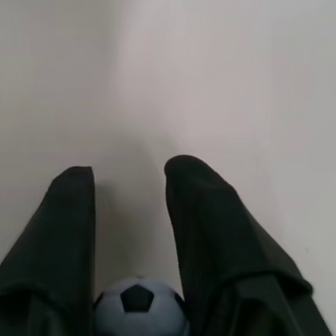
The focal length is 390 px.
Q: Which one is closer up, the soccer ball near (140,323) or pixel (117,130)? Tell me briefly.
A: the soccer ball near (140,323)
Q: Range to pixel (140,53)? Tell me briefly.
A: I'd estimate 13.9 cm.
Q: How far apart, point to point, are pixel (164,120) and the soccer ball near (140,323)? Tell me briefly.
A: Straight line: 7.2 cm.
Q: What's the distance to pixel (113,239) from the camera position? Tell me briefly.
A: The camera is 10.5 cm from pixel (113,239).
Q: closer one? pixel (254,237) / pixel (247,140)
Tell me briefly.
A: Pixel (254,237) is the nearer one.
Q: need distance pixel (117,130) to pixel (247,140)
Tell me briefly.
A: ~4.4 cm
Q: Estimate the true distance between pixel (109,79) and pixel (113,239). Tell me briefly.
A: My estimate is 5.6 cm.
